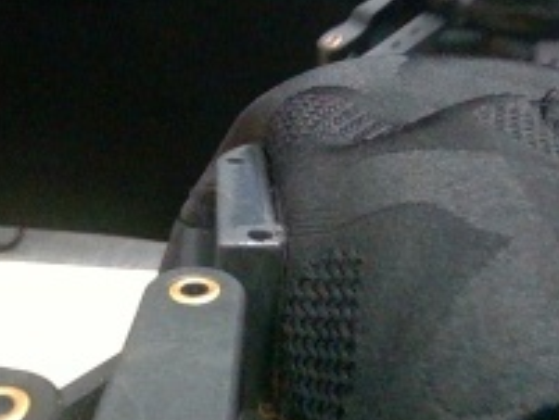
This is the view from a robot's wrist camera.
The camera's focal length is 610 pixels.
Q: what depth is the spot at pixel (257, 299) at
(in centimetres) Tell me briefly.
A: About 8.5 cm from the camera.
Q: Camera-to-spot at pixel (457, 157) range in centimetres? Tell me briefly.
A: 8.2 cm, roughly.
Q: Which is the more distant of the spot at pixel (337, 162) and the spot at pixel (196, 146)? Tell me briefly.
A: Looks like the spot at pixel (196, 146).
